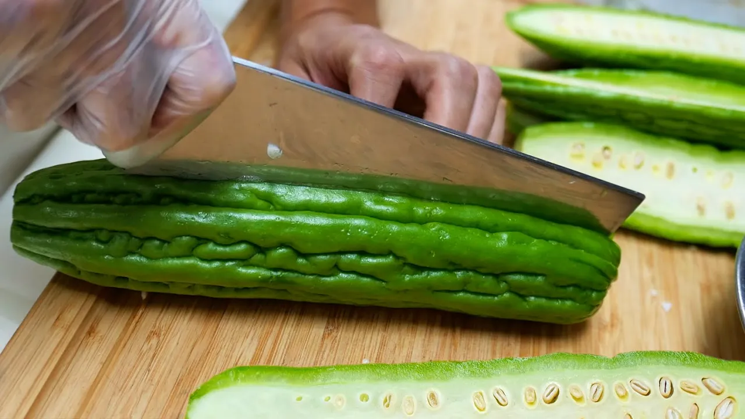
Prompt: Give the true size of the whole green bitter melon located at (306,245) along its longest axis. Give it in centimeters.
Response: 23.3 cm, roughly.

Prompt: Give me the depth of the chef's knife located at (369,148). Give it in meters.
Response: Close to 0.305 m.

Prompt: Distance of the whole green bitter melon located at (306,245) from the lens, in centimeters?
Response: Maybe 30.1 cm.

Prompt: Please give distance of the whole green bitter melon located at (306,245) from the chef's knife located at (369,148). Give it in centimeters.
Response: Estimated: 4.5 cm.

